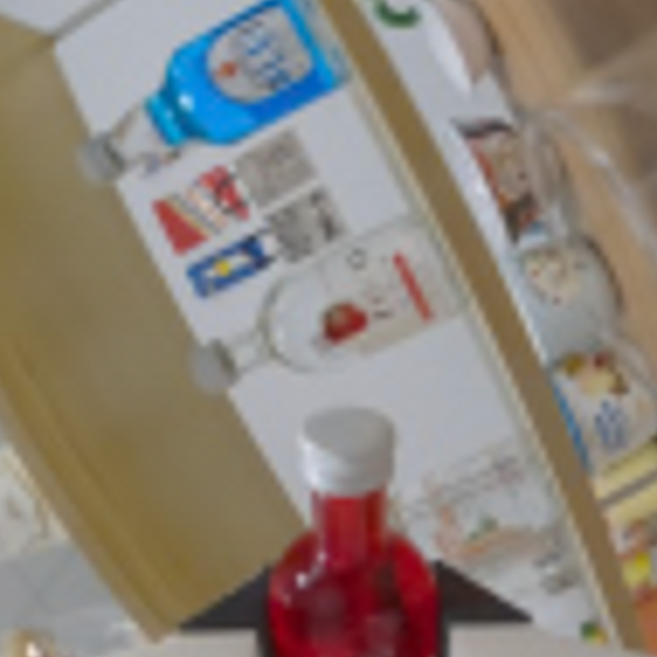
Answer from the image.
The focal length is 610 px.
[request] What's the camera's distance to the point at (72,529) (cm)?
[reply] about 20.4 centimeters
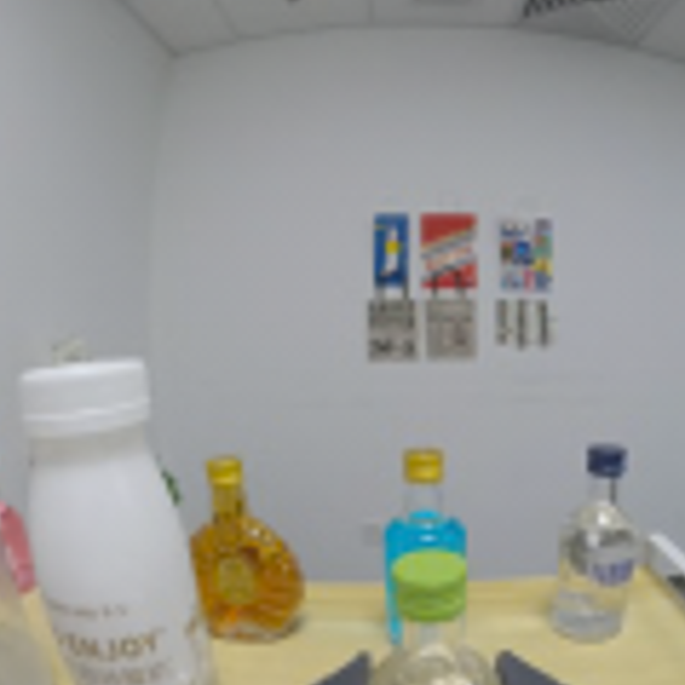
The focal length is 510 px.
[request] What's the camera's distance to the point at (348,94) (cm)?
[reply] about 190.1 centimeters
